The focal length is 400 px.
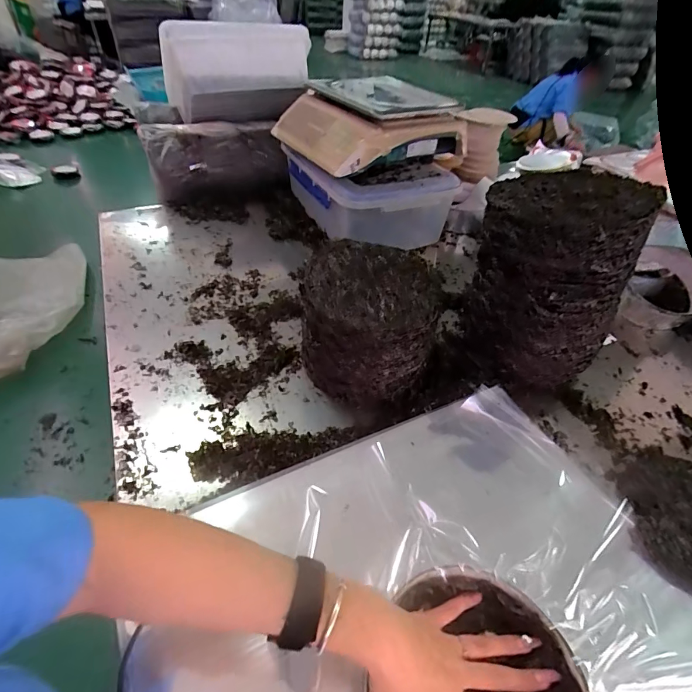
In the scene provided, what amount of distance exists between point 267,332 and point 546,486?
1.559 feet

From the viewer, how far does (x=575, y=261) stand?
47.5cm

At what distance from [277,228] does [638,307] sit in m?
0.766

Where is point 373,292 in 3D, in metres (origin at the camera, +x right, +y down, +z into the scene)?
(0.038, -0.074, 0.551)

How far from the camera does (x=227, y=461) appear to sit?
1.667 ft

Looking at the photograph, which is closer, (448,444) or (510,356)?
(448,444)

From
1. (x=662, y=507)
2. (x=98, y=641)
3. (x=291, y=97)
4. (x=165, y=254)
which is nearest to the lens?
(x=98, y=641)

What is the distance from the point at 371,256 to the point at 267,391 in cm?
25.6

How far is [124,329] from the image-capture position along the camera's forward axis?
0.689 meters

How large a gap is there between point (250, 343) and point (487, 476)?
1.349 feet

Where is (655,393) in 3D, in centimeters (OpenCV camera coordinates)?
(50.3, 7.7, 65.0)

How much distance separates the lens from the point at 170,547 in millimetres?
295

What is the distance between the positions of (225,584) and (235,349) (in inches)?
16.13

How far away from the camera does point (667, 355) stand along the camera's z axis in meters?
0.722

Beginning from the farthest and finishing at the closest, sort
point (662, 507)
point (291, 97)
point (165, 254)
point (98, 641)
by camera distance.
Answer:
1. point (291, 97)
2. point (165, 254)
3. point (662, 507)
4. point (98, 641)

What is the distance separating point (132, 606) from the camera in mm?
282

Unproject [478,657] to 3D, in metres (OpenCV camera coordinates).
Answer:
(0.119, 0.282, 0.362)

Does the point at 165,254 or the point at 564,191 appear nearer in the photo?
the point at 564,191

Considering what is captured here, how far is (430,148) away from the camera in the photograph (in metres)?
0.841

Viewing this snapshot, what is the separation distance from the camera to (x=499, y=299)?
0.566 meters

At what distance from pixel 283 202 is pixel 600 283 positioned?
72.6 centimetres

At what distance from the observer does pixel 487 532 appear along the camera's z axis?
49.3 cm

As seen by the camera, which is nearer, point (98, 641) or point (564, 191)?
point (98, 641)
